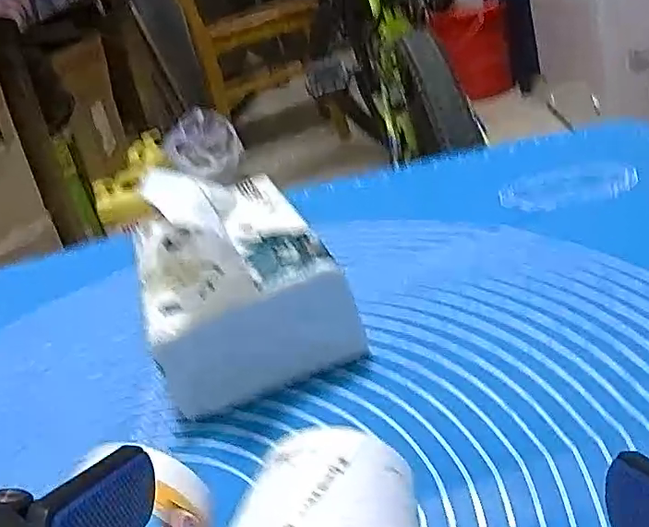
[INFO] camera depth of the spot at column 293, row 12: 1.92 m
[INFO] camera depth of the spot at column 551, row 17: 1.59 m
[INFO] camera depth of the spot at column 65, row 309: 0.44 m
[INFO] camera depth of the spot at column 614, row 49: 1.26 m
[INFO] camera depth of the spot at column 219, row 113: 1.95 m
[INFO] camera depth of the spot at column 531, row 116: 1.82 m
